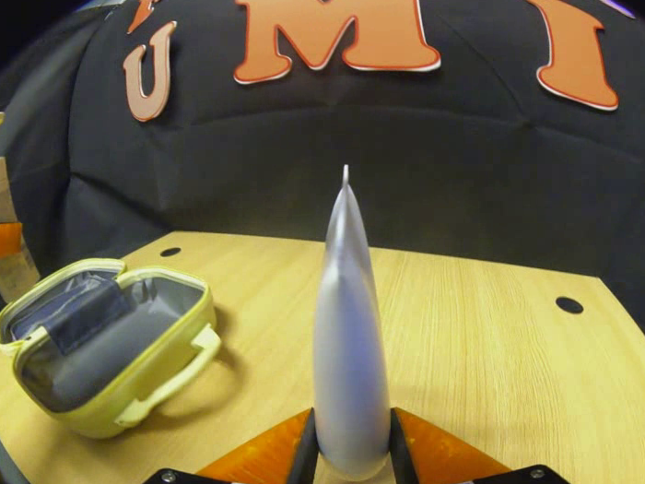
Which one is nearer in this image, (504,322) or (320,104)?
(504,322)

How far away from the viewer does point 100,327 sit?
0.344 metres

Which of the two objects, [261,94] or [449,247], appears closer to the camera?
[261,94]

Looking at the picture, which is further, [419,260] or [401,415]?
[419,260]

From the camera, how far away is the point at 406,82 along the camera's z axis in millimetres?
400

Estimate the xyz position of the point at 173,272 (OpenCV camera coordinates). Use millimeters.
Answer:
(-224, 44, 405)

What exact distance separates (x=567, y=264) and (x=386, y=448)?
60.2cm

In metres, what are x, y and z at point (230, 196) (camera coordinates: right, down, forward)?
(-0.207, -0.120, 0.644)

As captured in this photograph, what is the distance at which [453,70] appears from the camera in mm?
360

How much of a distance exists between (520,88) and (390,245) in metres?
0.430

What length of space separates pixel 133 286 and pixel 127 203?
497 mm

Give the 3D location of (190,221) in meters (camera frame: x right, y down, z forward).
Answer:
(-0.349, -0.070, 0.732)

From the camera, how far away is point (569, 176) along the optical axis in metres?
0.372

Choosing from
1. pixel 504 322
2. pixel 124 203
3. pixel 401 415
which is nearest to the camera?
pixel 401 415

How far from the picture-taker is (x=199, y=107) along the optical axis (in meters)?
0.536

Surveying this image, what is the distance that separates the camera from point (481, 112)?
384 mm

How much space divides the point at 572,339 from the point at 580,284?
21.3 centimetres

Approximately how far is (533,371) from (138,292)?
0.594m

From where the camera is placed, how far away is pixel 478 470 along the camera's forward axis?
0.061 m

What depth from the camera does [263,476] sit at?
7.0 cm

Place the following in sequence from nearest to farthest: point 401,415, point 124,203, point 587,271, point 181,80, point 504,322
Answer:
point 401,415, point 504,322, point 587,271, point 181,80, point 124,203

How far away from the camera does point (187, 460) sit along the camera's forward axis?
18.9 centimetres

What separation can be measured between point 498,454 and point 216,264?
23.13 inches
